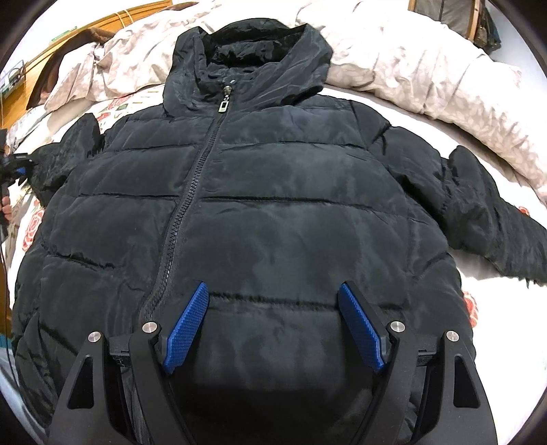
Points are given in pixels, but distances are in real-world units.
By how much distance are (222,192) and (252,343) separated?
0.12 meters

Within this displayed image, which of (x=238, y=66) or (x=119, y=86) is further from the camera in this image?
(x=119, y=86)

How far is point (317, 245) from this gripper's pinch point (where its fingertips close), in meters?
0.04

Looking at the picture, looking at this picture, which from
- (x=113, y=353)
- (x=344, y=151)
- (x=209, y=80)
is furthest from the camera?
(x=209, y=80)

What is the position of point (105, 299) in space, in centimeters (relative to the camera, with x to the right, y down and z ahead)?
(-12.0, 5.0, 11.0)

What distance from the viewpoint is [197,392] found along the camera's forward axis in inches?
3.39

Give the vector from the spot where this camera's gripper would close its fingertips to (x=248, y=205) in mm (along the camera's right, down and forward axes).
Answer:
(-19, -55, 30)

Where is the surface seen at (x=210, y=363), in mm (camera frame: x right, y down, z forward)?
(-34, 74, 96)

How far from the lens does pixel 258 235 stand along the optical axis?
0.14 meters

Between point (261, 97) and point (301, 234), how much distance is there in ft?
0.68

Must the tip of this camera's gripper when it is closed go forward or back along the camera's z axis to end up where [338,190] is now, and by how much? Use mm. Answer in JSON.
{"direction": "forward", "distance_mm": 36}

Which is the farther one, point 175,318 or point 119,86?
point 119,86

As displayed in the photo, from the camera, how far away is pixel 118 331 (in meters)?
0.10

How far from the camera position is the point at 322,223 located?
0.483 ft

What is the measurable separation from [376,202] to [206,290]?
0.14 metres

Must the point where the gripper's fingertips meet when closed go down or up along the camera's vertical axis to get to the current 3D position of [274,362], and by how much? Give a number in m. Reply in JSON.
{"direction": "down", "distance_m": 0.035}

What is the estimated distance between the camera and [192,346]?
0.10 meters

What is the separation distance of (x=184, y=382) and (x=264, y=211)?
0.421 ft

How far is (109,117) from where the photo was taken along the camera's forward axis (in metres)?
0.34

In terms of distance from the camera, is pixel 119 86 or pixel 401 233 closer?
pixel 401 233

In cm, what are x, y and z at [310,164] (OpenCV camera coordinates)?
(3.5, -6.0, 18.3)

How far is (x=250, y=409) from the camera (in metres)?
0.08

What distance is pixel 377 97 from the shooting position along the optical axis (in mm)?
359

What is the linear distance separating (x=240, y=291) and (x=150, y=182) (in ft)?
0.46

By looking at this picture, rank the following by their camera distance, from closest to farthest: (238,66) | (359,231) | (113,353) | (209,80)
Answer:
(113,353), (359,231), (209,80), (238,66)

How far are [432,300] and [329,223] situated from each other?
0.10 m

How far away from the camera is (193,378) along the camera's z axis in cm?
9.1
